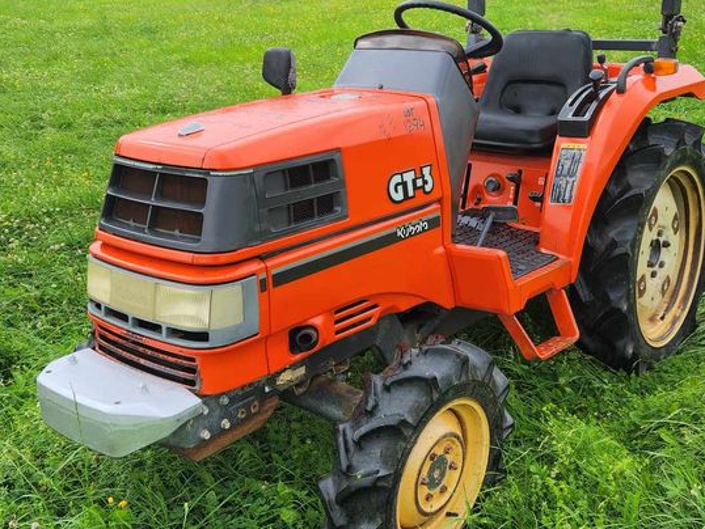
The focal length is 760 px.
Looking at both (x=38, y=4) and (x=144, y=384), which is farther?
(x=38, y=4)

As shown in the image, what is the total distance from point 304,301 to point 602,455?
1.26 m

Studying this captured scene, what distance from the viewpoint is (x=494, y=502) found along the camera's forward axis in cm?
278

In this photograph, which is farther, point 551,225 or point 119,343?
point 551,225

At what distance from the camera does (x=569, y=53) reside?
3741mm

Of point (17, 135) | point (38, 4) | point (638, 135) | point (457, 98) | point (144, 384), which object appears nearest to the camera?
point (144, 384)

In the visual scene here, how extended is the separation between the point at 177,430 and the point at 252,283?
52 cm

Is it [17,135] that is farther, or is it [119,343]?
[17,135]

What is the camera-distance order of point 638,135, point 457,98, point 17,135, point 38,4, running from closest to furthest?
point 457,98 → point 638,135 → point 17,135 → point 38,4

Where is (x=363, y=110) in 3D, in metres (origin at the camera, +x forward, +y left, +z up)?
(2.64, -0.04, 0.55)

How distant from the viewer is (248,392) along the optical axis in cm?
253

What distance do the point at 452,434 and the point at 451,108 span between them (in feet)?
4.11

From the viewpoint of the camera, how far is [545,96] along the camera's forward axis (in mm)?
3830

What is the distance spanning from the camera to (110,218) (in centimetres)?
262

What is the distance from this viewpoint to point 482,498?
2.86 m

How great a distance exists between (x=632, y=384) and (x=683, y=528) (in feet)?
3.16

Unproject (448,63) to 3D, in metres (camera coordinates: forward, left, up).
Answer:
(3.00, -0.39, 0.82)

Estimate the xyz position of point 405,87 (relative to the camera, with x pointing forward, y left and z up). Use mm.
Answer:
(2983, -214, 715)

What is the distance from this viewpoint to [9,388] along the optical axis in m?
3.69

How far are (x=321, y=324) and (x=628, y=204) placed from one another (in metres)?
1.65

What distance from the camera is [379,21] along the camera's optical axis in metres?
15.1

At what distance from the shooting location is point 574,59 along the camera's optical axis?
3733 mm

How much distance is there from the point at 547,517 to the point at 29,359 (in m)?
2.62
